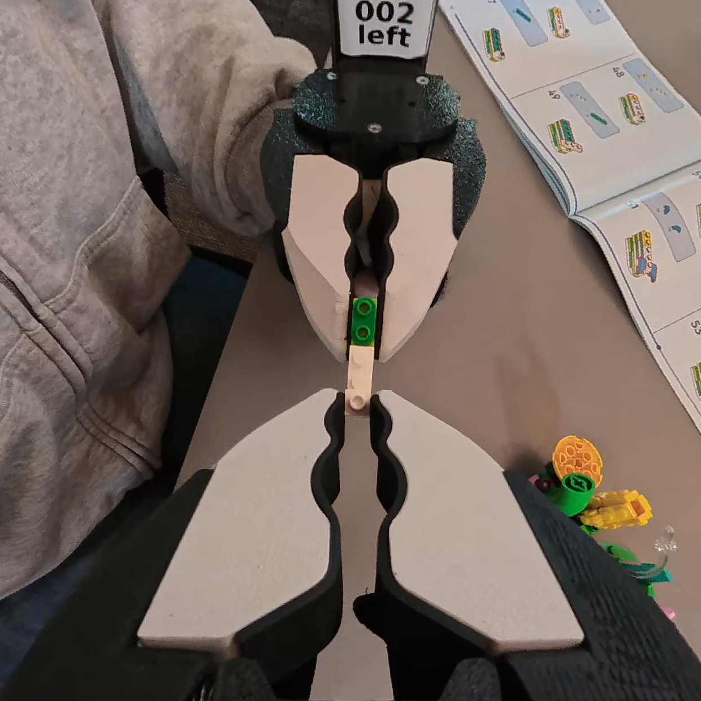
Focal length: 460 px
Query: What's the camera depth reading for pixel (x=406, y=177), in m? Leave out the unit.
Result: 0.193
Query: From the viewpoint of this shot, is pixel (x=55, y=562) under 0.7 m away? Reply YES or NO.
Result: YES
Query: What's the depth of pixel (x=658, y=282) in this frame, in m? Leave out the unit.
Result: 0.313
